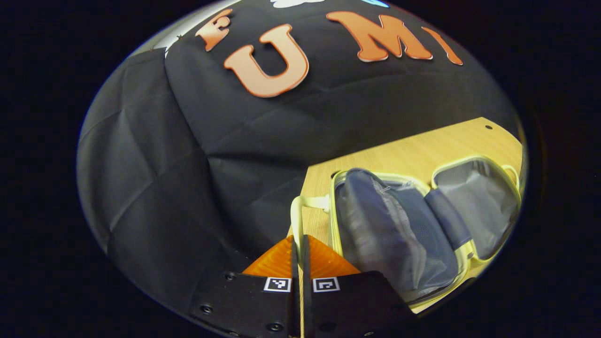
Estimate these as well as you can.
### In terms of distance to the camera, which is greater: point [268, 183] or point [241, 124]?
point [268, 183]

### I want the one farther from the camera, point [280, 172] or point [289, 108].
point [280, 172]

### Point [354, 116] further away than point [360, 69]?
Yes

